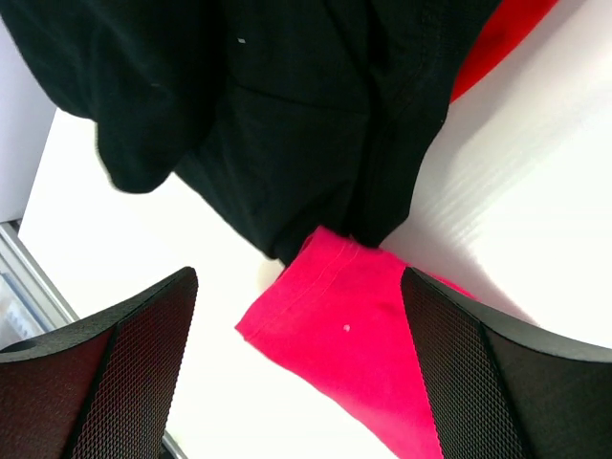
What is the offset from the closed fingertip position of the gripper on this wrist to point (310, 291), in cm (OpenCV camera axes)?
(0.5, 1.3, 4.6)

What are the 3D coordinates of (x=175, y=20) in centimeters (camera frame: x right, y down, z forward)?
(-4.5, -7.2, 12.7)

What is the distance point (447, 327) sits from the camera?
0.351 feet

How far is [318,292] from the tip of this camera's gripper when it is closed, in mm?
50

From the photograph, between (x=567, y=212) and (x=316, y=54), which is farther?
(x=567, y=212)

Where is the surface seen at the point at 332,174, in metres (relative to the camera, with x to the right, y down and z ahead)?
(0.011, -0.025, 0.162)

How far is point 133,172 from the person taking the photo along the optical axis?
0.541 ft

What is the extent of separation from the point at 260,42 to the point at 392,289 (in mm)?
134

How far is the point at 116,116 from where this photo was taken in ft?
0.51

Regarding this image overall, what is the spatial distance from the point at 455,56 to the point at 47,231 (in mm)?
434

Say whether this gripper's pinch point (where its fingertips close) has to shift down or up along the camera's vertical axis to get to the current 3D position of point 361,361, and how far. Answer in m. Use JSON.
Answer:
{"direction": "down", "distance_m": 0.059}

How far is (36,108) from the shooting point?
14.03 inches

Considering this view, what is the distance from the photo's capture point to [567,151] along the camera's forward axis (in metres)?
0.17

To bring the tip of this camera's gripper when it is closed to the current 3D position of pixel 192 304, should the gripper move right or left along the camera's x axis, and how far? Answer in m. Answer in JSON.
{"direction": "left", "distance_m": 0.040}

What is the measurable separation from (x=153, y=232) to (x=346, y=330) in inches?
7.58

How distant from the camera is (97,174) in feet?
1.10

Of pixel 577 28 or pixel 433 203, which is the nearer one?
pixel 577 28

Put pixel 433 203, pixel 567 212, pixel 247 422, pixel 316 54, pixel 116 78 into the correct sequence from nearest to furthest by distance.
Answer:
pixel 316 54
pixel 116 78
pixel 567 212
pixel 433 203
pixel 247 422

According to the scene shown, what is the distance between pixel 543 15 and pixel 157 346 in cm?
18.7

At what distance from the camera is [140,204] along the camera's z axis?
1.044ft

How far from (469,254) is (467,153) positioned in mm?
54

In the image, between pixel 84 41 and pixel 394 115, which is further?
pixel 84 41

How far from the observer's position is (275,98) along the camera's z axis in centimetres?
14.6

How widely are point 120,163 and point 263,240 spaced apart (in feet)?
0.24

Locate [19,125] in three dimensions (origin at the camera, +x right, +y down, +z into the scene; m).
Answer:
(-0.280, -0.103, 0.361)

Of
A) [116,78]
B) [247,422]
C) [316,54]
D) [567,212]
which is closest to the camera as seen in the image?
[316,54]

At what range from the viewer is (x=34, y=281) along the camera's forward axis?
1.459ft
